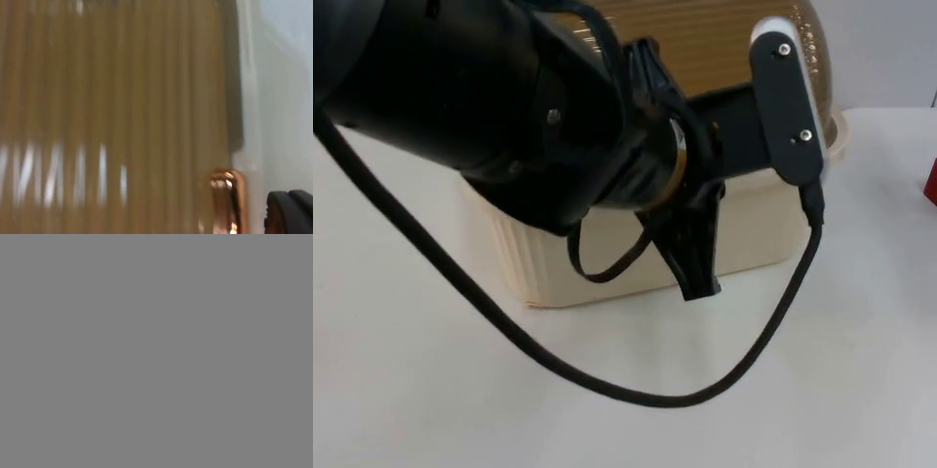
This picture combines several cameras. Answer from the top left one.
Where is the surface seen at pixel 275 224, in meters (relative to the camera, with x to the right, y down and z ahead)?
(0.037, 0.033, 0.099)

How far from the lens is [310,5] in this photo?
0.895 ft

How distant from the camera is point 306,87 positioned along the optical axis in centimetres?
26.4

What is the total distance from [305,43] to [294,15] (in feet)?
0.10

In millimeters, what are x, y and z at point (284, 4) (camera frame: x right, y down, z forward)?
(114, -100, 290)

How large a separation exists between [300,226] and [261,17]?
0.25 m

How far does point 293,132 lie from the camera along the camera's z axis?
0.851 feet

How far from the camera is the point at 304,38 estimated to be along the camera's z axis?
272 mm

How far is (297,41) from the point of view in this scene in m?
0.28

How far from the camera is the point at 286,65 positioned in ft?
0.91

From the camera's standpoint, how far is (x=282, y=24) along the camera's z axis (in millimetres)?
289

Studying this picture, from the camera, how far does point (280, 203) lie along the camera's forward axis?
106 millimetres

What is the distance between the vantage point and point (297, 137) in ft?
0.84

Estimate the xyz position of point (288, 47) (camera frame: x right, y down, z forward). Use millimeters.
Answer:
(114, -60, 281)

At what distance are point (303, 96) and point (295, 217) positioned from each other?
189mm
